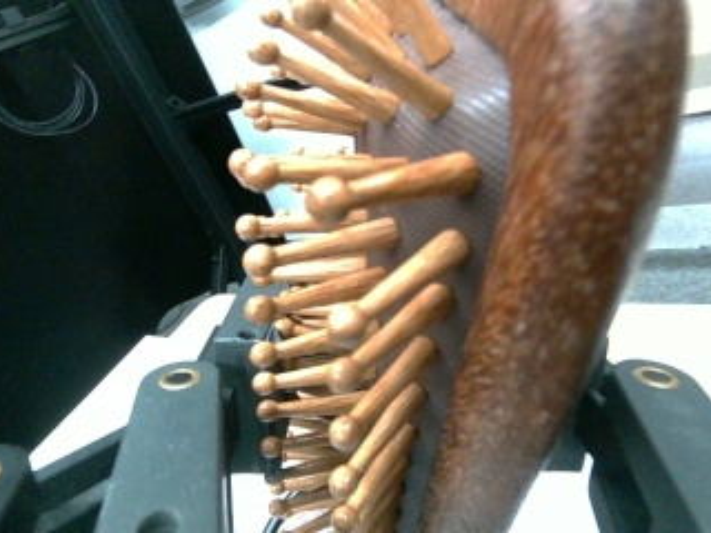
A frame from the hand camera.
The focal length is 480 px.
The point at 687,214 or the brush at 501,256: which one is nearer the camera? The brush at 501,256 sits closer.
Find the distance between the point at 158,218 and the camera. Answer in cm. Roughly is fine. Looks like 141 centimetres.
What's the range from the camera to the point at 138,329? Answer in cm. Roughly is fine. Maybe 141 centimetres.
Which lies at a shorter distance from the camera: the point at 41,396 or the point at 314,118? The nearer one is the point at 314,118.
